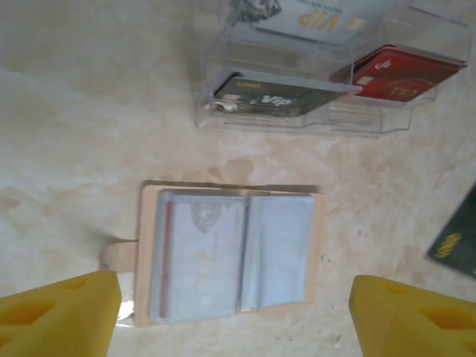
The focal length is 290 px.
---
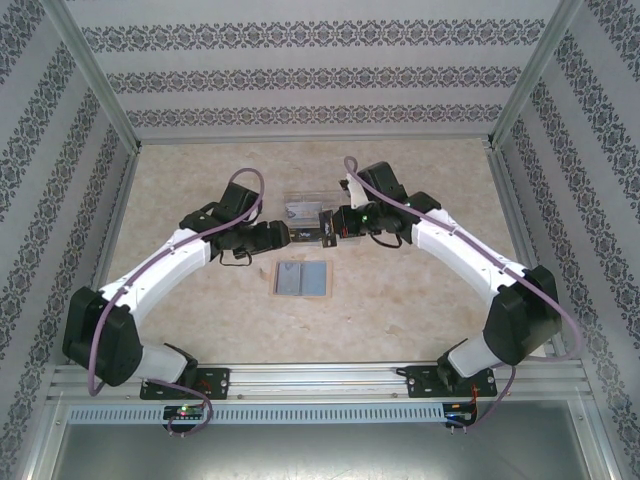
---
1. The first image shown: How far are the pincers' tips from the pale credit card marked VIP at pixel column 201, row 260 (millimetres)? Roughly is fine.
131
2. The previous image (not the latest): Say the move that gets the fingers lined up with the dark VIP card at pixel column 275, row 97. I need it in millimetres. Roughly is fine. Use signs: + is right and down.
+27, -36
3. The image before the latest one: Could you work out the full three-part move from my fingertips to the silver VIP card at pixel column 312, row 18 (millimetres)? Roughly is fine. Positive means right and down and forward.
+45, -83, +125
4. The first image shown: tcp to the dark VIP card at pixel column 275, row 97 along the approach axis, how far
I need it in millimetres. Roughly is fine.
137
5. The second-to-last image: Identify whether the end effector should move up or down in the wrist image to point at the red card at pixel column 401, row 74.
up
